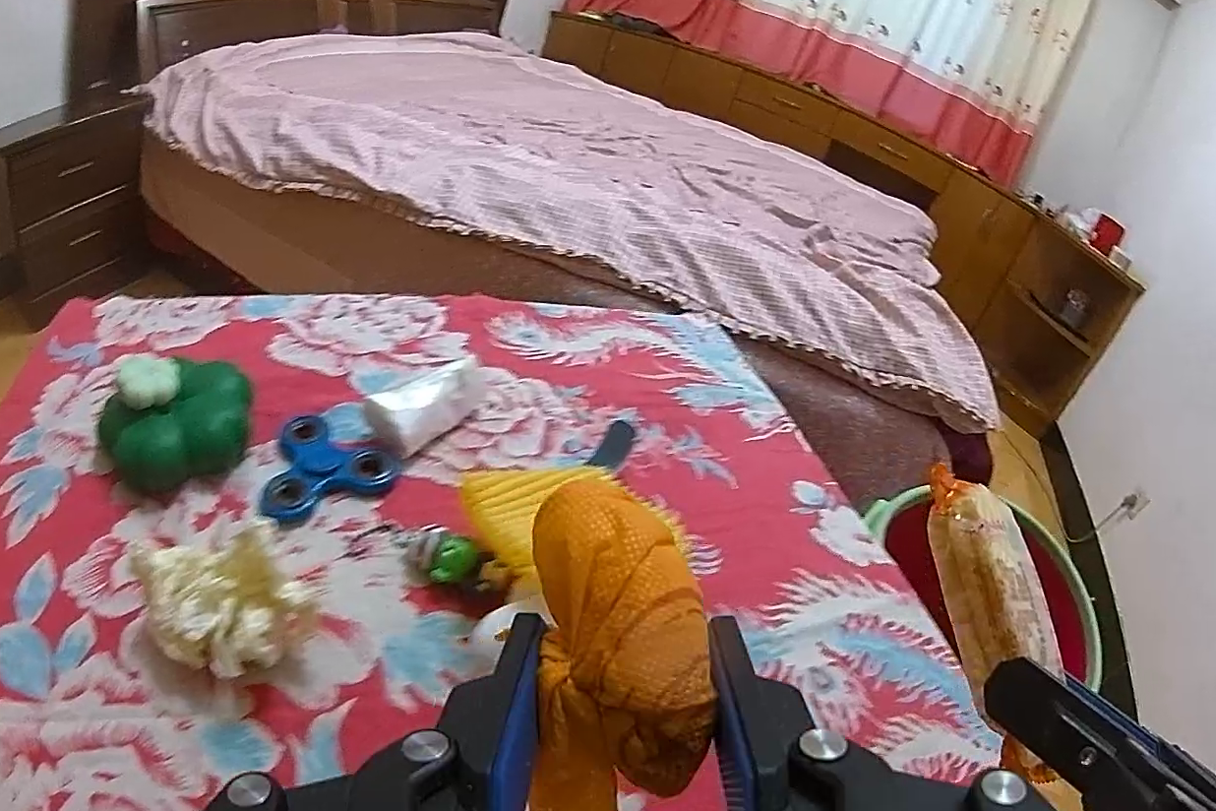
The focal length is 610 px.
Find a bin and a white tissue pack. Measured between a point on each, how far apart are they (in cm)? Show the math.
Bin: pixel (1076, 597), depth ≈ 42.3 cm
White tissue pack: pixel (425, 407), depth ≈ 30.1 cm
Offset in the image plane ≈ 52.0 cm
Depth offset = 42.3 - 30.1 = 12.2 cm
Distance = √(offset in the image plane² + depth offset²) = √(52.0² + 12.2²) = 53.4 cm
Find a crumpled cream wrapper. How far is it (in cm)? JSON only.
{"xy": [218, 604], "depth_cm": 17.8}
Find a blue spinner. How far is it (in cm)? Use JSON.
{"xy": [336, 471], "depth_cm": 27.2}
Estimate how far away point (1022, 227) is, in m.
2.13
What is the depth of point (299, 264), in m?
0.95
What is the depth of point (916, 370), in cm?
72.0
